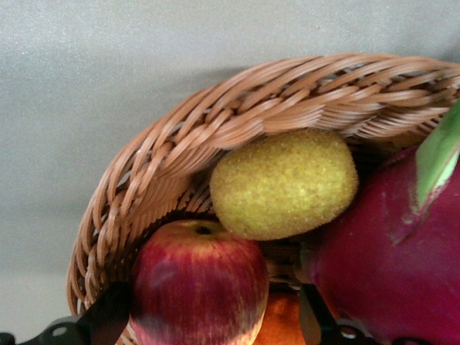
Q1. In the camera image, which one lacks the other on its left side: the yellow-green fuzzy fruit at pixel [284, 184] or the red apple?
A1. the red apple

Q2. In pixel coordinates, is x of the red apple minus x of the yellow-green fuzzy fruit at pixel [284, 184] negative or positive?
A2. negative

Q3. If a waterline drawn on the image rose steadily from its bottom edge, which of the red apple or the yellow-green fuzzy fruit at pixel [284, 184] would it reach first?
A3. the red apple

